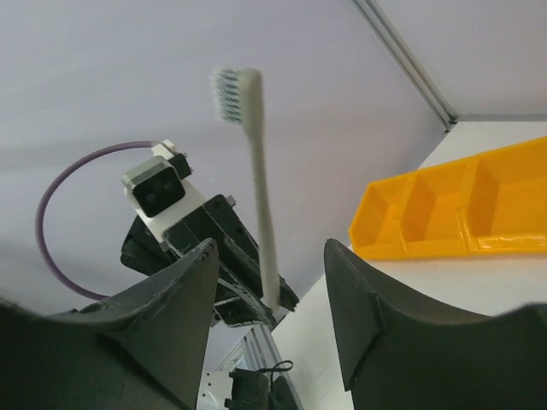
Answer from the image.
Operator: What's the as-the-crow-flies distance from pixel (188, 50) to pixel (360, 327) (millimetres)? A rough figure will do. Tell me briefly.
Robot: Roughly 715 millimetres.
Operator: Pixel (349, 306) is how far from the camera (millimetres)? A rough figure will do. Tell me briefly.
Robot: I'd estimate 99 millimetres.
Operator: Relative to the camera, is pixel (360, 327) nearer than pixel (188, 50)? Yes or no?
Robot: yes
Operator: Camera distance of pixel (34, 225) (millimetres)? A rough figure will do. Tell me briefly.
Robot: Maybe 669 millimetres.
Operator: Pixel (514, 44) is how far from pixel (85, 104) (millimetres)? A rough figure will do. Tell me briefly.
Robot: 798 millimetres
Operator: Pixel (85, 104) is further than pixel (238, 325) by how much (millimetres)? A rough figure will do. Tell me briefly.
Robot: The gap is 369 millimetres.
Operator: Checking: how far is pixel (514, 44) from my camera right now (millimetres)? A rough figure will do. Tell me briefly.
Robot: 578 millimetres or so.
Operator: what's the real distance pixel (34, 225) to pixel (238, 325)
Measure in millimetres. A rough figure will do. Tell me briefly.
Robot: It's about 607 millimetres.
